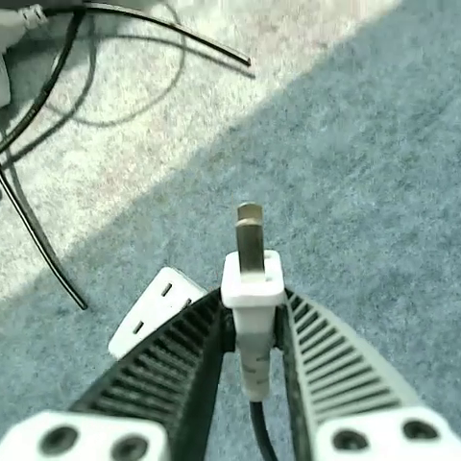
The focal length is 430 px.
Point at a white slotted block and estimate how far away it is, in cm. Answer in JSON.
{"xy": [153, 313], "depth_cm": 21.0}
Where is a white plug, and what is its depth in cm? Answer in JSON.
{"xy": [248, 285], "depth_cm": 11.6}
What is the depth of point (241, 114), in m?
0.250
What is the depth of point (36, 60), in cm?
26.8
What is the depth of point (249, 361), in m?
0.129
